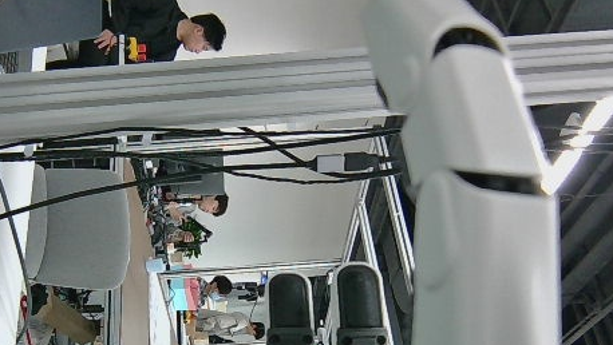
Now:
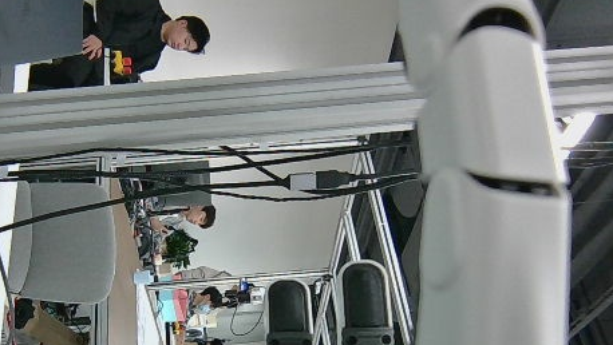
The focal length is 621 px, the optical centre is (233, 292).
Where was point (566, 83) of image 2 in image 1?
[594, 65]
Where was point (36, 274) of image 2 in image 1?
[51, 260]
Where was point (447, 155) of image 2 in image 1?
moved
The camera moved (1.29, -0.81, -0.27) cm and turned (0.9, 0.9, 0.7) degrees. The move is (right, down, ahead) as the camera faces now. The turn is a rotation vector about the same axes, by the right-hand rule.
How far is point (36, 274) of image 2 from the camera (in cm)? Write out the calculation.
In image 1: (51, 260)
Lens distortion: small
Corrected for the turn = (51, 260) rotated by (-0.9, -0.9, -0.7) degrees = (40, 272)
Shift in x = 40 - 36 = 4 px, too small to triangulate
Depth: about 179.2 cm
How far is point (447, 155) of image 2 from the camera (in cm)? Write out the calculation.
In image 1: it moved, so can't triangulate
Depth: about 10.2 cm
